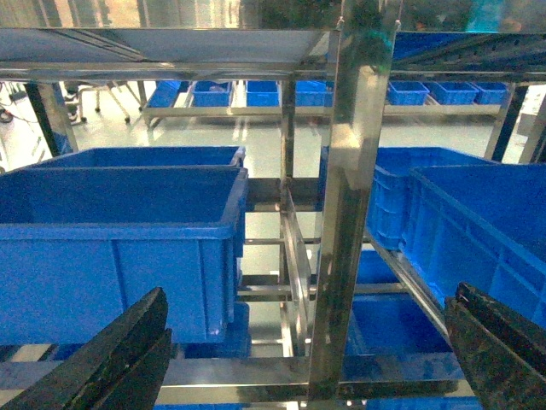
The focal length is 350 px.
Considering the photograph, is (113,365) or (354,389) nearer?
(113,365)

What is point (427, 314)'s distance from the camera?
1.876 feet

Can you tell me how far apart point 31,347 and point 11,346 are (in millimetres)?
25

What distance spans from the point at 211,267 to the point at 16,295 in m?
0.254

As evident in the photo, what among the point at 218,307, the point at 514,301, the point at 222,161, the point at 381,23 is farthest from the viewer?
the point at 222,161

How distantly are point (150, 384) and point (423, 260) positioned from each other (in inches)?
22.72

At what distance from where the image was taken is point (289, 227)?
845 millimetres

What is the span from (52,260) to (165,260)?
0.135 metres

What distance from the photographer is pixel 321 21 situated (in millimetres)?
223

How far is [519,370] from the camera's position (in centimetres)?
7.5

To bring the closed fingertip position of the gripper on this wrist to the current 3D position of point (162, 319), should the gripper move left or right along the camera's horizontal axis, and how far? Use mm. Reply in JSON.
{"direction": "left", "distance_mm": 43}

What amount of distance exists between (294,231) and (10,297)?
51.9 cm

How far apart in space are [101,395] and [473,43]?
0.465 metres

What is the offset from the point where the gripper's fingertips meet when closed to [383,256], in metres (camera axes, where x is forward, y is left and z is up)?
(0.676, -0.219, -0.072)

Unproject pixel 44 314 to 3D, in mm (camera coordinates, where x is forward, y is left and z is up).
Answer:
(448, 309, -131)

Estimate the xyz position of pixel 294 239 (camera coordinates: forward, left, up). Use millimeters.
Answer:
(771, -29, -56)

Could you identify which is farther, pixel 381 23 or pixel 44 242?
pixel 44 242

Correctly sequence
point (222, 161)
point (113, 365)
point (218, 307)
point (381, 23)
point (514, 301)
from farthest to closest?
point (222, 161)
point (218, 307)
point (514, 301)
point (381, 23)
point (113, 365)

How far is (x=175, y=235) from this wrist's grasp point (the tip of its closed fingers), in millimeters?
316

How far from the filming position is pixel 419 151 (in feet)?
3.544

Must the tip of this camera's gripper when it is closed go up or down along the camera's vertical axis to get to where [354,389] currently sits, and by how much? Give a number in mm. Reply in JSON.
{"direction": "down", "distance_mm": 197}

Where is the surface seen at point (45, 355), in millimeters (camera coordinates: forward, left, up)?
(498, 343, -205)

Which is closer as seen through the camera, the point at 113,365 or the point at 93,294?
the point at 113,365

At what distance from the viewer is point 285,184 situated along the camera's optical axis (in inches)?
41.98

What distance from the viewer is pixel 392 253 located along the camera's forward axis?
0.742m

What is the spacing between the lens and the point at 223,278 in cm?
43.2

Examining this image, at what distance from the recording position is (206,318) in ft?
1.456
